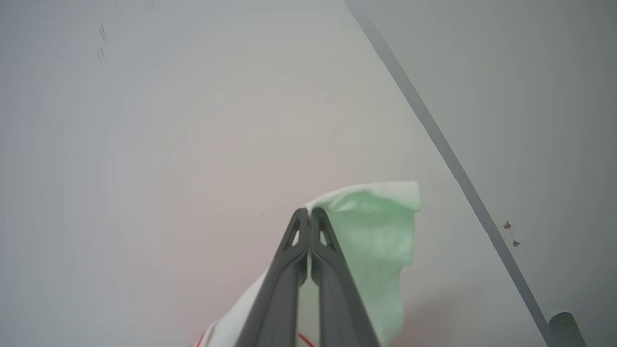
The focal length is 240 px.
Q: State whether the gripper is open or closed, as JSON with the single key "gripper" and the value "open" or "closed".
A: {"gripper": "closed"}
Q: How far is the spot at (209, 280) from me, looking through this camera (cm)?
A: About 36.0 centimeters.
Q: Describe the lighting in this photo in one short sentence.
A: The lighting is soft and rather dim, with no harsh shadows.
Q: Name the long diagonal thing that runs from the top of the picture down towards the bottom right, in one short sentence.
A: It is a straight grey strip running across the pale surface.
